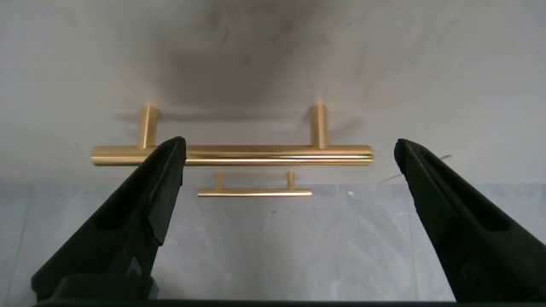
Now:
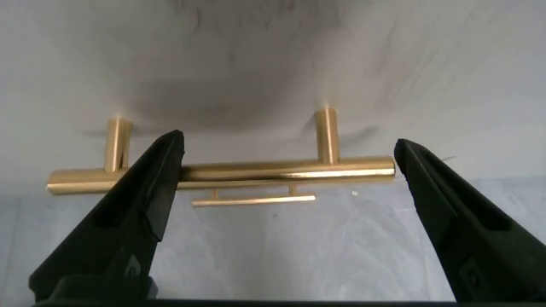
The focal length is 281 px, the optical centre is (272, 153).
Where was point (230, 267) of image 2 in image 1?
[229, 258]
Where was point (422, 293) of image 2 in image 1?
[411, 292]
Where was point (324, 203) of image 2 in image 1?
[321, 201]
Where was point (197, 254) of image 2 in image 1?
[198, 245]
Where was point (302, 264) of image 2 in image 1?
[297, 259]
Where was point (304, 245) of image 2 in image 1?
[301, 240]
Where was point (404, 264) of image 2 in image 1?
[395, 263]
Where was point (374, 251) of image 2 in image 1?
[367, 249]
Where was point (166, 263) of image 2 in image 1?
[168, 253]
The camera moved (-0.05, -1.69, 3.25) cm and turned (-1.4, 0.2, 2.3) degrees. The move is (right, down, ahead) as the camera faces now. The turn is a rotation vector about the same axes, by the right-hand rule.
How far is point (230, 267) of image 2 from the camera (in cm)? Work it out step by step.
Match in image 1: (229, 258)
Lens distortion: small
With the camera's turn undone = (229, 258) rotated by (1.4, -0.2, -2.3) degrees = (232, 252)
Parallax in y = 252 − 267 = -15 px
Pixels from centre = 252 − 153 = 99 px
Depth = (focal length × move down − pixels from centre × move ahead) ÷ parallax = (281 × (-1.69) − 99 × 3.25) ÷ (-15) = (-474.89 − 321.75) ÷ (-15) = -796.64 ÷ (-15) = 53.1 cm
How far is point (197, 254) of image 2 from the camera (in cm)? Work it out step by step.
Match in image 1: (198, 245)
Lens distortion: small
With the camera's turn undone = (198, 245) rotated by (1.4, -0.2, -2.3) degrees = (201, 240)
Parallax in y = 240 − 254 = -14 px
Pixels from centre = 240 − 153 = 87 px
Depth = (focal length × move down − pixels from centre × move ahead) ÷ parallax = (281 × (-1.69) − 87 × 3.25) ÷ (-14) = (-474.89 − 282.75) ÷ (-14) = -757.64 ÷ (-14) = 54.1 cm
